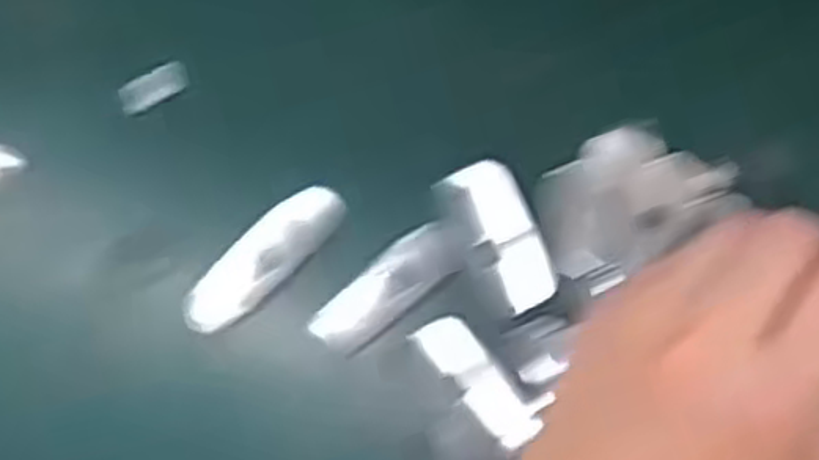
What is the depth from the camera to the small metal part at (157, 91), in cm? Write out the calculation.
Edge pixels: (120, 105), (187, 70)
Real span across the view ≈ 2.5 cm
Span in pixels = √((187 - 120)² + (105 - 70)²) = 76 px
Focal length ≈ 1090 px
Distance = focal length × real span / span in pixels = 1090 × 2.5 / 76 = 35.9 cm
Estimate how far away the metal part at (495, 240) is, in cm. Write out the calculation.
Edge pixels: (462, 168), (537, 308)
Real span across the view ≈ 5.0 cm
Span in pixels = √((537 - 462)² + (308 - 168)²) = 159 px
Distance = focal length × real span / span in pixels = 1090 × 5.0 / 159 = 34.3 cm
